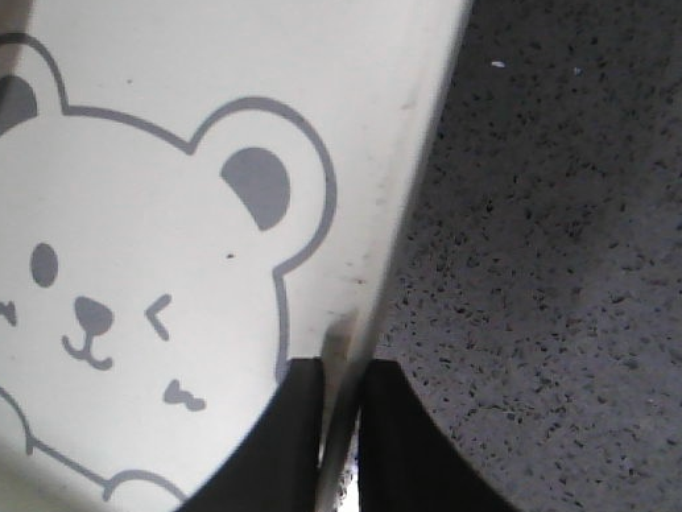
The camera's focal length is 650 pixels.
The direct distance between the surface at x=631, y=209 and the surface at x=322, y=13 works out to 13.0 cm.
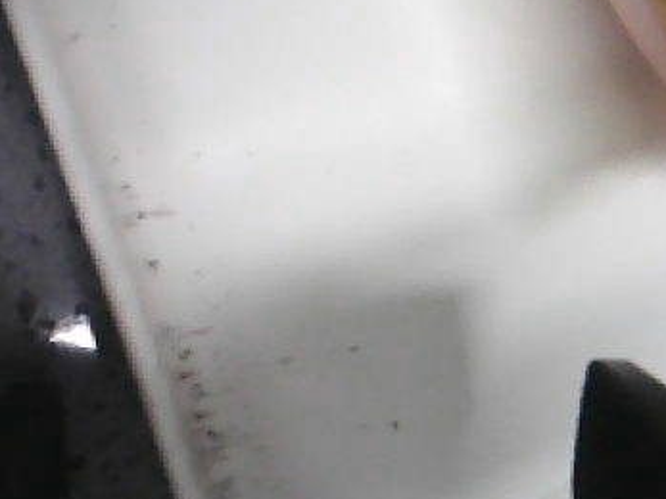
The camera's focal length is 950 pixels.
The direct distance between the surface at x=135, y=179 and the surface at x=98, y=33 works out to 1.7 cm.
